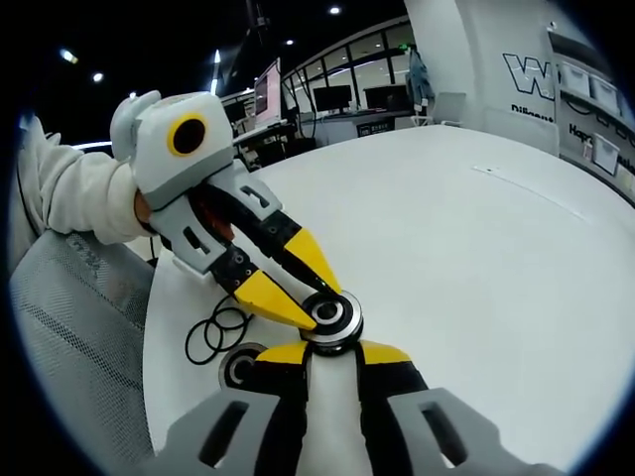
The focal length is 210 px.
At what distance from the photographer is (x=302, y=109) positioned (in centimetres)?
381.4

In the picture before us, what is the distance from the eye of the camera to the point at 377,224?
0.742 feet

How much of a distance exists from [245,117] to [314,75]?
80.91 inches

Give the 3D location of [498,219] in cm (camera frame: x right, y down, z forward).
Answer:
(20.6, -2.9, 18.8)

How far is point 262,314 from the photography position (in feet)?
0.37

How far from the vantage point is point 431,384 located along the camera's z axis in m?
0.09

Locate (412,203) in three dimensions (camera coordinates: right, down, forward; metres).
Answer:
(0.109, -0.051, 0.248)

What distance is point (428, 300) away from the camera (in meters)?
0.14

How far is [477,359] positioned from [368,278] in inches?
4.20

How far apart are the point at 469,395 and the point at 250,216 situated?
0.18 metres

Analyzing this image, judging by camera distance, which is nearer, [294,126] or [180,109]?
[180,109]

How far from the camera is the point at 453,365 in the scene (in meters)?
0.09

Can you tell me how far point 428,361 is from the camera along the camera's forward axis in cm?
10.1

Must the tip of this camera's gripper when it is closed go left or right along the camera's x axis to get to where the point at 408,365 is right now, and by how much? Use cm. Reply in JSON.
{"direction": "right", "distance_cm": 3.1}

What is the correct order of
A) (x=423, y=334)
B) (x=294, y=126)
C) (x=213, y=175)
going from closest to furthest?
1. (x=423, y=334)
2. (x=213, y=175)
3. (x=294, y=126)

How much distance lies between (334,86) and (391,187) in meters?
2.51

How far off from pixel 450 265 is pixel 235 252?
16.6 centimetres

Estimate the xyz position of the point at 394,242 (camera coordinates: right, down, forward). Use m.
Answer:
(0.066, -0.002, 0.197)

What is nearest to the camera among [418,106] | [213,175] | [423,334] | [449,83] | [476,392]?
[476,392]

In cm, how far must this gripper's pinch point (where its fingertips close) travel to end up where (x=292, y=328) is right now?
3.3

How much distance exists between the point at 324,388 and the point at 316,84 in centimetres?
512.5

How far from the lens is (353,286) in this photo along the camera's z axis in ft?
0.54

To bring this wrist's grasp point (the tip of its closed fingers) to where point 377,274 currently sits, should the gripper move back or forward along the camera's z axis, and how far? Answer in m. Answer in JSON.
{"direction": "forward", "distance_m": 0.043}

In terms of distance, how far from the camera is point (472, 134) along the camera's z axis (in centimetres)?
60.6

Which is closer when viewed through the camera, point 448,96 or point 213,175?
point 213,175

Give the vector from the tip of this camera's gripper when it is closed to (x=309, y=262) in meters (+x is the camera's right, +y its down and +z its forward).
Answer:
(-0.015, -0.051, 0.004)

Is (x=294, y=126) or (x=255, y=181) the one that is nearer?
(x=255, y=181)
